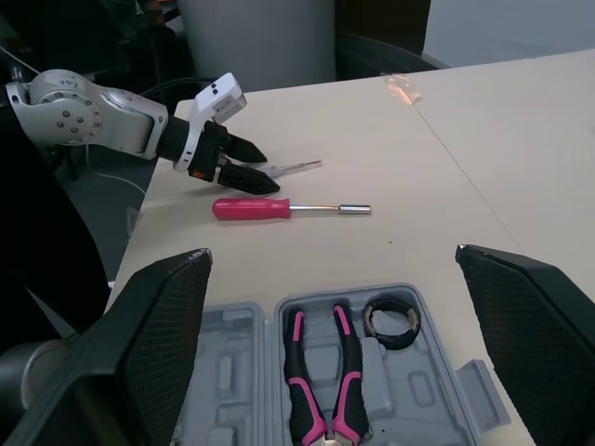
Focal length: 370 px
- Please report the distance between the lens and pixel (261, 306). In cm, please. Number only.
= 33.1
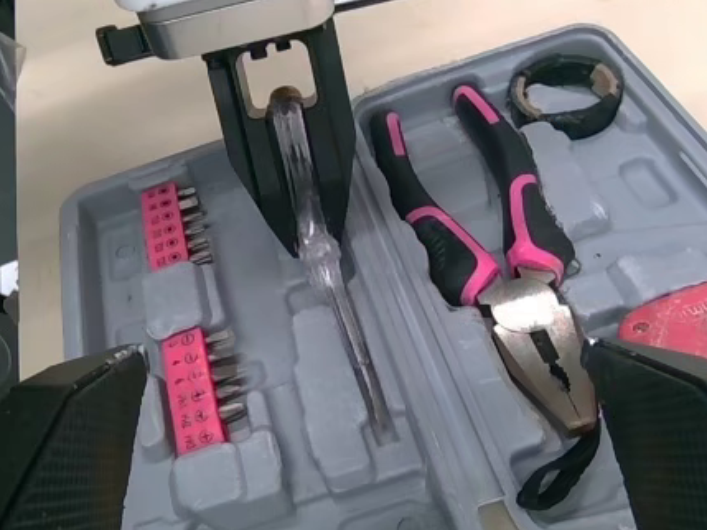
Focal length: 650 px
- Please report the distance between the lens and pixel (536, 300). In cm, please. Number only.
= 21.9
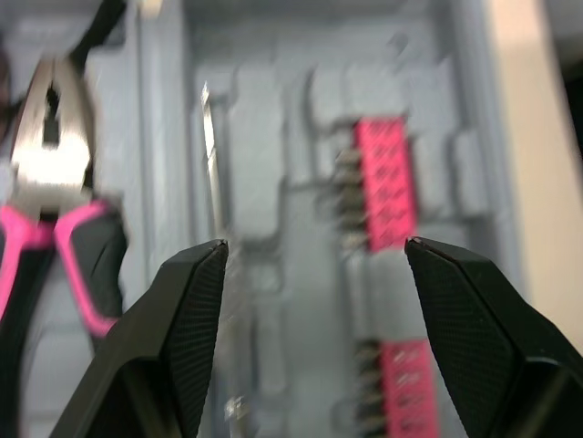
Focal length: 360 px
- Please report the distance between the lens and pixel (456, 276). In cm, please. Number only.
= 7.4
